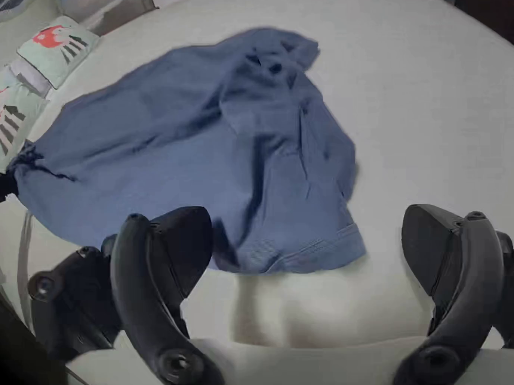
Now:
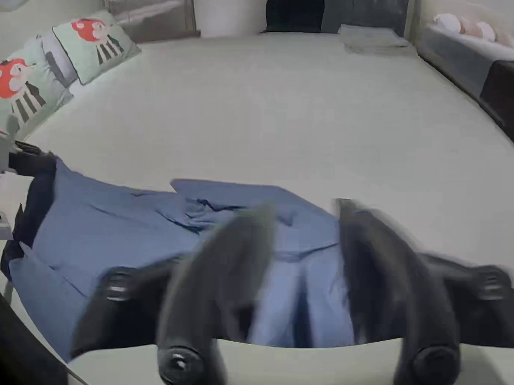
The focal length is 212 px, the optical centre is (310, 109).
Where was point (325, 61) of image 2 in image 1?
out of view
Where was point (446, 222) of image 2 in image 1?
[423, 80]
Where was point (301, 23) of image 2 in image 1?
out of view
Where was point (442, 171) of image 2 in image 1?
[409, 42]
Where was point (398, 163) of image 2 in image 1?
[359, 40]
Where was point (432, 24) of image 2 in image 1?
out of view
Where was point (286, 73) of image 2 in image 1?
[242, 4]
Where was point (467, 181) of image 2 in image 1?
[439, 48]
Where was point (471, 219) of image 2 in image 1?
[454, 78]
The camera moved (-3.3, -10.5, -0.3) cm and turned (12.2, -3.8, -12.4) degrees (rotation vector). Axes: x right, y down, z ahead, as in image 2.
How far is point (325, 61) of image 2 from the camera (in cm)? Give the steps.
In image 1: out of view, so can't triangulate
Depth ≈ 70.9 cm
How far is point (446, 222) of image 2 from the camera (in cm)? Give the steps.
In image 1: (423, 80)
Lens distortion: too large to triangulate
Depth ≈ 21.8 cm
